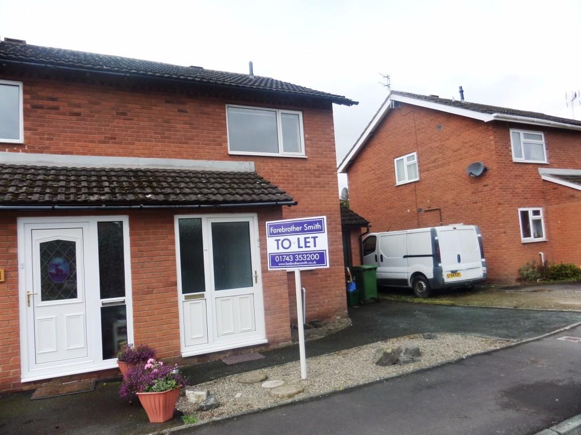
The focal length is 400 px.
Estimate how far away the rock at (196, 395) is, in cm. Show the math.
Edges: (185, 395), (208, 395)
Real size ≈ 24.2 cm
Apparent size = 208 - 185 = 23 px
Distance from the camera = focal length × real size / apparent size = 400 × 24.2 / 23 = 420.9 cm
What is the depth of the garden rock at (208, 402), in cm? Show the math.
Edges: (200, 409), (217, 399)
Real size ≈ 20.4 cm
Apparent size = √((217 - 200)² + (409 - 399)²) = 20 px
Distance from the camera = focal length × real size / apparent size = 400 × 20.4 / 20 = 408.0 cm
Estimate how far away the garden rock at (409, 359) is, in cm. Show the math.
Edges: (399, 360), (420, 358)
Real size ≈ 27.0 cm
Apparent size = √((420 - 399)² + (360 - 358)²) = 21 px
Distance from the camera = focal length × real size / apparent size = 400 × 27.0 / 21 = 514.3 cm
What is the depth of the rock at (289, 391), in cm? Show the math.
Edges: (270, 393), (304, 389)
Real size ≈ 37.2 cm
Apparent size = √((304 - 270)² + (393 - 389)²) = 34 px
Distance from the camera = focal length × real size / apparent size = 400 × 37.2 / 34 = 437.6 cm
